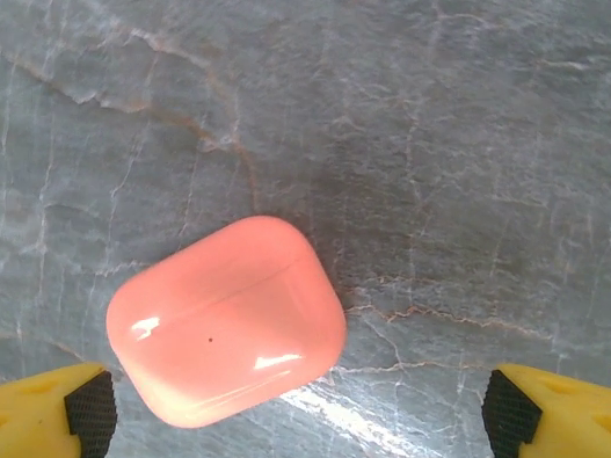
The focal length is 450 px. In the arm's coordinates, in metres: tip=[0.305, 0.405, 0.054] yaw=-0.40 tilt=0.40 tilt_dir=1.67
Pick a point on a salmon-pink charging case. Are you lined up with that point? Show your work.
Salmon-pink charging case: pixel (228, 325)
Where the gripper would land: (311, 353)
Gap right in the picture ≈ -0.019 m
Gap up in the picture ≈ 0.007 m
Picture right, in the arm's axes = (cos(yaw), sin(yaw)) = (cos(-0.40), sin(-0.40)) = (0.921, -0.389)
Picture up, in the arm's axes = (-sin(yaw), cos(yaw)) = (0.389, 0.921)
Move = gap right · picture right + gap up · picture up = -0.019 · (0.921, -0.389) + 0.007 · (0.389, 0.921) = (-0.015, 0.014) m
Goal = tip + move = (0.305, 0.405) + (-0.015, 0.014) = (0.290, 0.419) m
Distance to move = √((-0.015)² + 0.014²) = 0.021 m
Lined up (within 0.02 m)? 0.021 ≥ 0.02, so no
